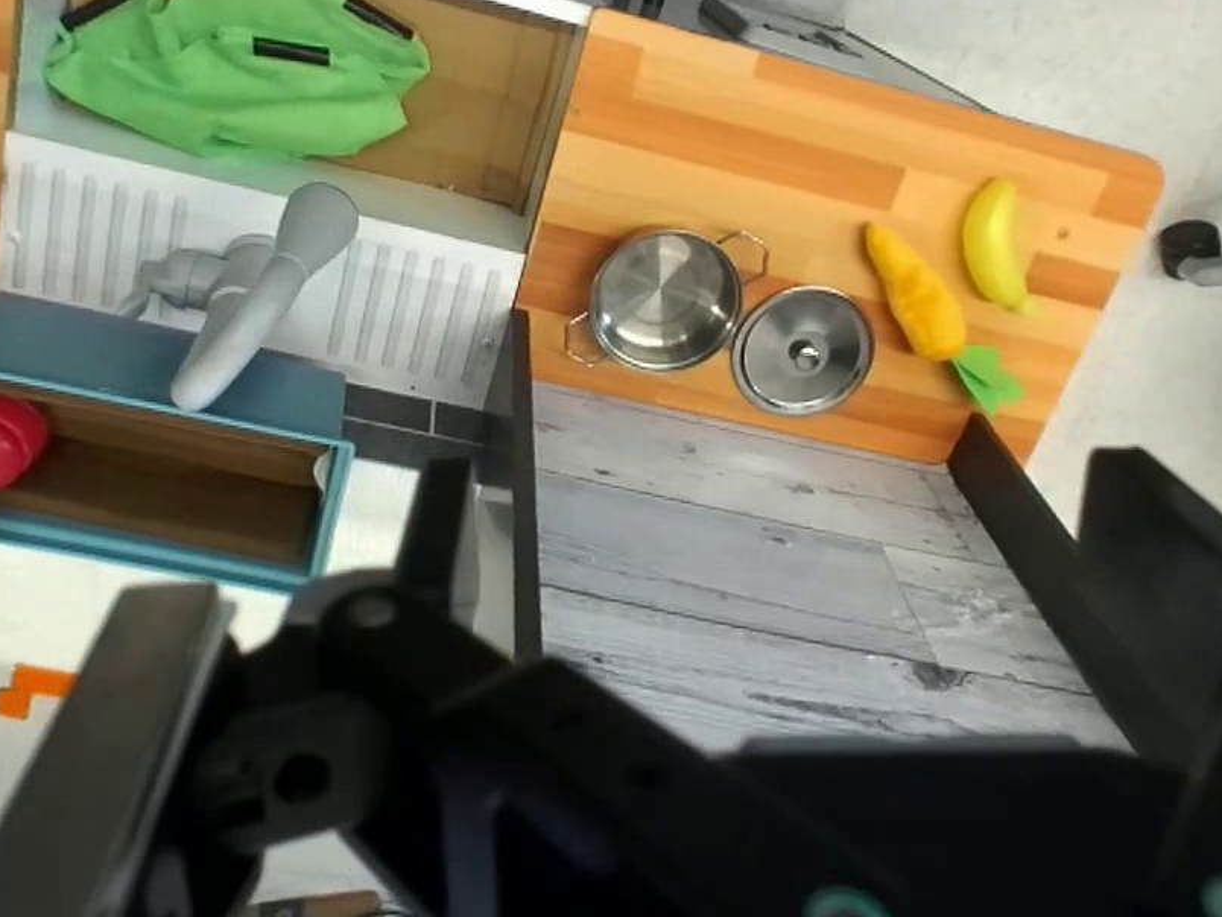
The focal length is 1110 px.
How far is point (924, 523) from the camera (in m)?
0.755
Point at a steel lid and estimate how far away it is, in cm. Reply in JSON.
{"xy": [801, 349], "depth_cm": 77.9}
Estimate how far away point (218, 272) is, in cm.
66.9
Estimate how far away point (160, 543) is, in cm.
62.2
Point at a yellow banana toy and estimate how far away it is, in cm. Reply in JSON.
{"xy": [994, 245], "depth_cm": 74.3}
